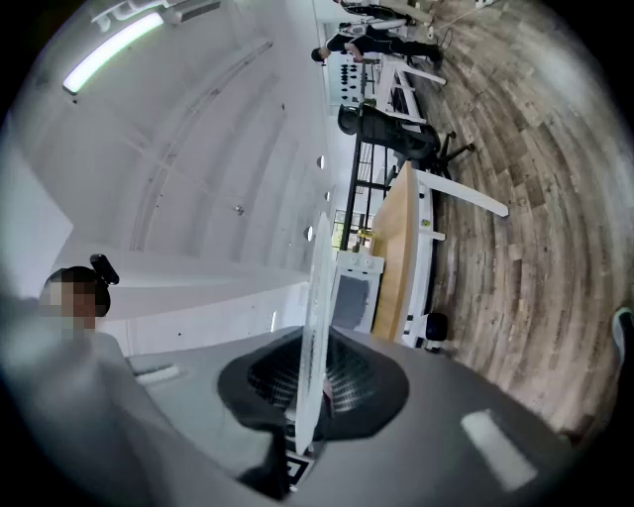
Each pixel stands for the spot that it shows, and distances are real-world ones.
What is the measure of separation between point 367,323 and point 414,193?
0.687 meters

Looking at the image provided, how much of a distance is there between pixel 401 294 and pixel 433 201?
1545mm

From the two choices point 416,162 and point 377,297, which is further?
point 416,162

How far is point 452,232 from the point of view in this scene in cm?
110.4

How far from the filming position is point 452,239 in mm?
1098

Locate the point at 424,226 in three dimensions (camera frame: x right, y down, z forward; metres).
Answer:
(1.138, -0.278, 1.379)

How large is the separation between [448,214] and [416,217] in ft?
3.535

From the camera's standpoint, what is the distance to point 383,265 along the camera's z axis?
2.508 ft

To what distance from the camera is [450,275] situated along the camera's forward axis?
105.8 cm

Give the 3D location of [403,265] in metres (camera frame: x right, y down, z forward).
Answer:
(0.340, 0.053, 0.540)

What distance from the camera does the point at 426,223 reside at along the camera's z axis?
1.367 metres

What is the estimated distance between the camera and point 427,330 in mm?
972

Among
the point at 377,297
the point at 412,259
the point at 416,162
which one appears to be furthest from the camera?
the point at 416,162

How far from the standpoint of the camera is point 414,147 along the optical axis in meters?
0.964

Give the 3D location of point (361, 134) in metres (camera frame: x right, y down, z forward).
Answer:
(0.340, -0.922, 0.962)

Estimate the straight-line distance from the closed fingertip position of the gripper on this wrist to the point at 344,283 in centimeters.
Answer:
71.6

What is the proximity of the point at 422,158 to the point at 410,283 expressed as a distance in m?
1.104

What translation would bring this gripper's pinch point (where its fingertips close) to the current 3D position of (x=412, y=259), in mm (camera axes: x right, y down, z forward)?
(391, -23, 437)

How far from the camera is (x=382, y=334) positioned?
0.579 meters

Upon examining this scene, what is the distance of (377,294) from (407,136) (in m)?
1.283

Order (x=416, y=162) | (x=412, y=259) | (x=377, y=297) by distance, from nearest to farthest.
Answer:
(x=412, y=259) → (x=377, y=297) → (x=416, y=162)

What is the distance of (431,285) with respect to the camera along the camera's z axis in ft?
4.210

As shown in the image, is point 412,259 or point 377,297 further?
point 377,297

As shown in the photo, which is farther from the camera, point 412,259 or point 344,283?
point 344,283

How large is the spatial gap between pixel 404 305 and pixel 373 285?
25.3cm

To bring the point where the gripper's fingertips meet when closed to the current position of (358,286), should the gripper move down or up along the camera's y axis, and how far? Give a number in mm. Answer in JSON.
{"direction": "down", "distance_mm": 136}
